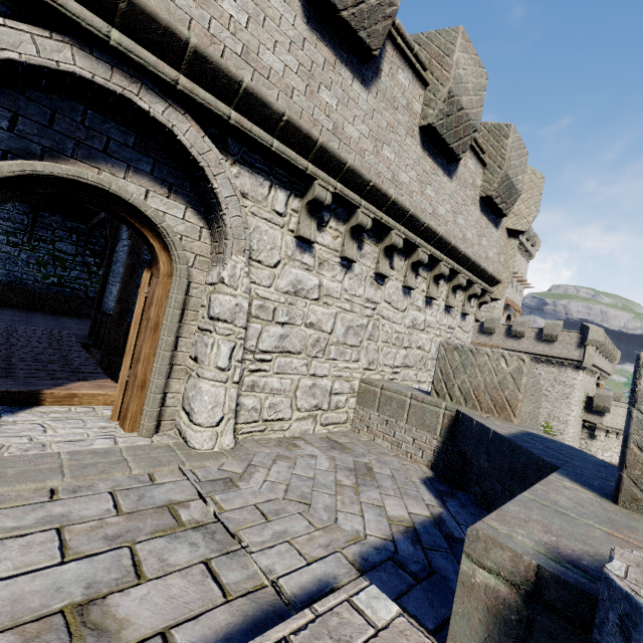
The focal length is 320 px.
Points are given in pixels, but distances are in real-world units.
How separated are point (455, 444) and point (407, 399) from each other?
1.06 m

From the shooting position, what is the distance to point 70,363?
245 inches

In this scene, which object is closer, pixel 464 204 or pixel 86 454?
pixel 86 454

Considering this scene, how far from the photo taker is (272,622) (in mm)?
1916

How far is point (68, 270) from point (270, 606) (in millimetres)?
20657

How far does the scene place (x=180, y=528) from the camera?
2557 millimetres

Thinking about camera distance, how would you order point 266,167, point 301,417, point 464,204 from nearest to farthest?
point 266,167
point 301,417
point 464,204

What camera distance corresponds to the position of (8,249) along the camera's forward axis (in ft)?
51.2

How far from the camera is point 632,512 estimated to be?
75.6 inches

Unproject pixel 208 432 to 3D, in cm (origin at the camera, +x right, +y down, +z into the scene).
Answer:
(-141, 139, 402)

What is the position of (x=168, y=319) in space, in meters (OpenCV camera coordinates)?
(-1.94, -0.02, 4.07)

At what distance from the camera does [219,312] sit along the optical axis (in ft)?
13.2

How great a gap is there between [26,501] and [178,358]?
206cm

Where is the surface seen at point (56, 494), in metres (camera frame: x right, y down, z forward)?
(-2.24, 1.46, 2.71)

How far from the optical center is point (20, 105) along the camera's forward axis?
3.06 meters

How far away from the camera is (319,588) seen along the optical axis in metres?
2.21

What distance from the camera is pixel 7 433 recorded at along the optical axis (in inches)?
135

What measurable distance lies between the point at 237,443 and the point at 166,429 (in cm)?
96

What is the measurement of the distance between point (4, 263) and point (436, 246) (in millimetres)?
19816

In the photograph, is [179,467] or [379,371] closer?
[179,467]

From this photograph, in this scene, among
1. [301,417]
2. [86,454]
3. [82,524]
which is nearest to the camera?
[82,524]

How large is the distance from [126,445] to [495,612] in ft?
12.6
